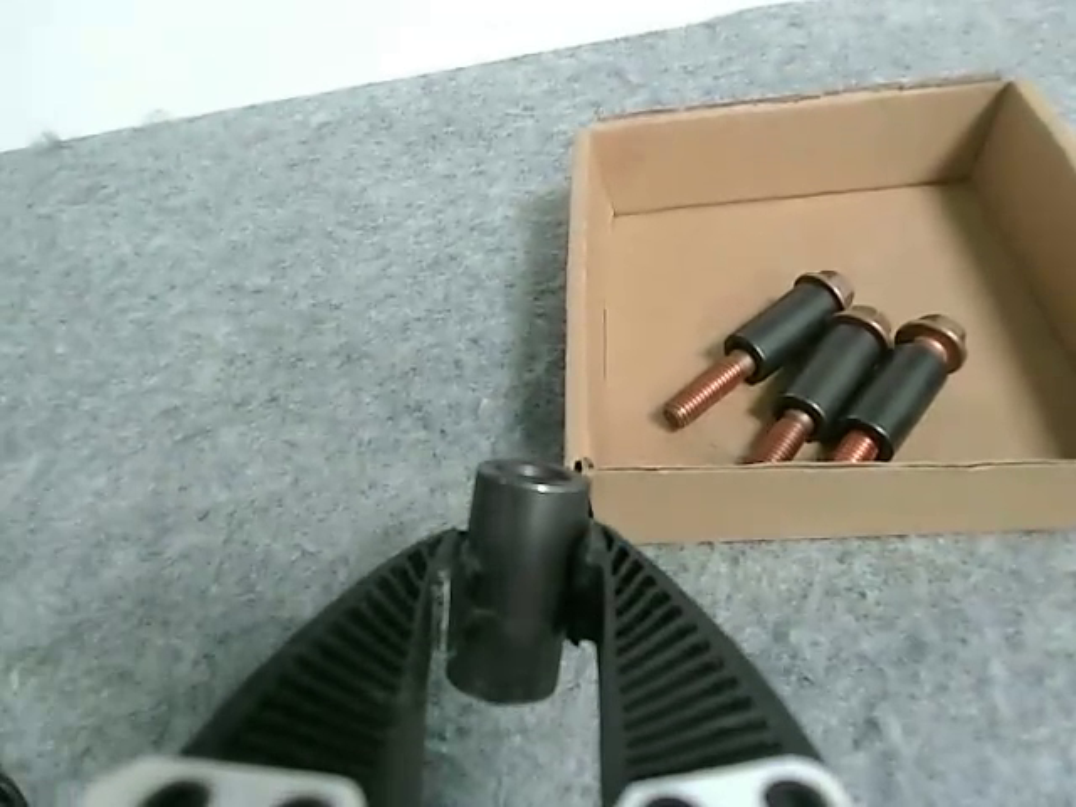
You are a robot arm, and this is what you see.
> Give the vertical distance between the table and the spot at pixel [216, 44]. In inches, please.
1.3
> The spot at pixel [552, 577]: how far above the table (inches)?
3.2
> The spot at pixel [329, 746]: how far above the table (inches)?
4.3
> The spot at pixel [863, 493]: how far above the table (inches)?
0.9
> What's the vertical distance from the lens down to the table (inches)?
7.4
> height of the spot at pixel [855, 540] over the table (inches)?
0.0
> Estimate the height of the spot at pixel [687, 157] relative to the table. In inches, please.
1.0
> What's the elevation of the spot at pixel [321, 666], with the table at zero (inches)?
4.1
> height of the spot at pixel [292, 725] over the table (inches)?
4.3
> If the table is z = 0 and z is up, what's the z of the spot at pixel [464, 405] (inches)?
0.0
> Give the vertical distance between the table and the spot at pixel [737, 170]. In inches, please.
0.7
